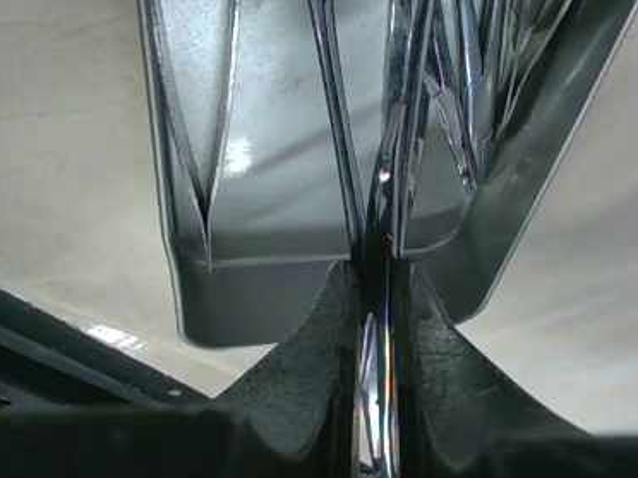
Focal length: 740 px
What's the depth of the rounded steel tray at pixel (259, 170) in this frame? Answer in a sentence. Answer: The distance between the lens and the rounded steel tray at pixel (259, 170) is 19.2 centimeters.
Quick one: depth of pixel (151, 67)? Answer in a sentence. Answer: Along the camera's viewing axis, pixel (151, 67) is 15.6 centimeters out.
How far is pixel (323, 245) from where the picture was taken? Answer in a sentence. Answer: Pixel (323, 245) is at a depth of 22.6 centimeters.
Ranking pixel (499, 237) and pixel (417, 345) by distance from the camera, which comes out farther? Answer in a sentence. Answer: In this photo, of pixel (499, 237) and pixel (417, 345), the more distant one is pixel (499, 237).
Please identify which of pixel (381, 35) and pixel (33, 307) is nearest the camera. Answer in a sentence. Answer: Between pixel (381, 35) and pixel (33, 307), the one more in the foreground is pixel (381, 35).
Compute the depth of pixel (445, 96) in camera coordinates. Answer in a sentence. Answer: The z-distance from the camera to pixel (445, 96) is 17.2 centimeters.
